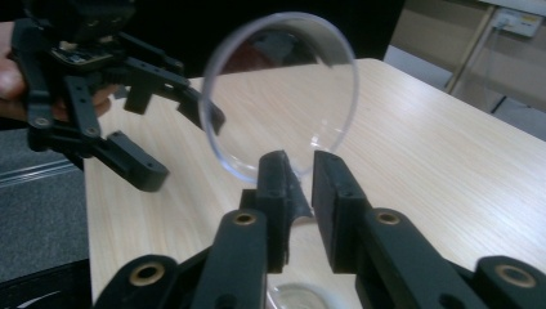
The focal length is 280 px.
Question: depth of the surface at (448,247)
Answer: 25.4cm.

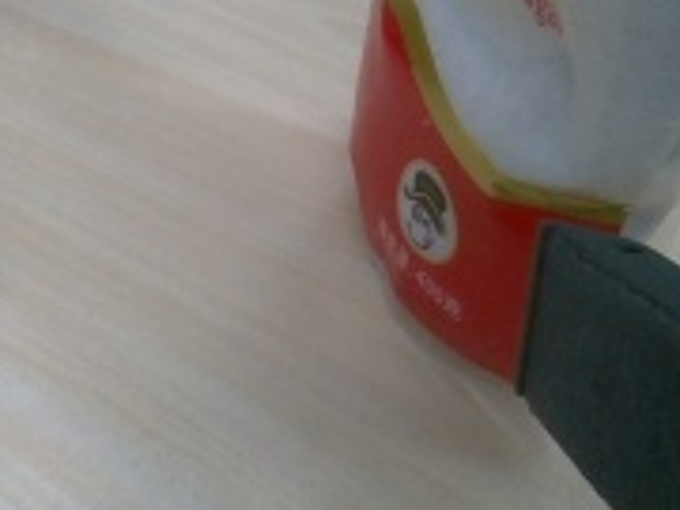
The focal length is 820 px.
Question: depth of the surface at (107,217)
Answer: 22.2cm.

